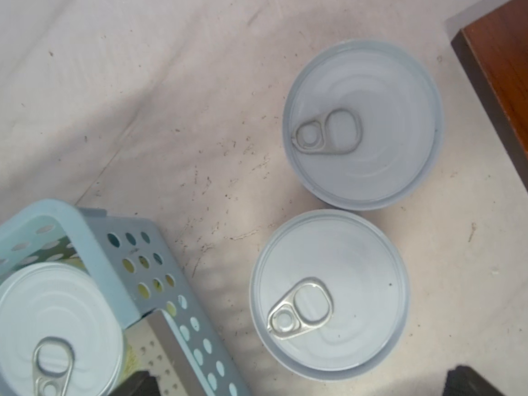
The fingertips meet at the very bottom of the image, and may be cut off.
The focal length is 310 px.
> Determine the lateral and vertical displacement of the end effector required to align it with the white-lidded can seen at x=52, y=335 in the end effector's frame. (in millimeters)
left: 125 millimeters, down: 35 millimeters
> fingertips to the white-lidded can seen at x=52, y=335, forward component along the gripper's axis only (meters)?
0.049 meters
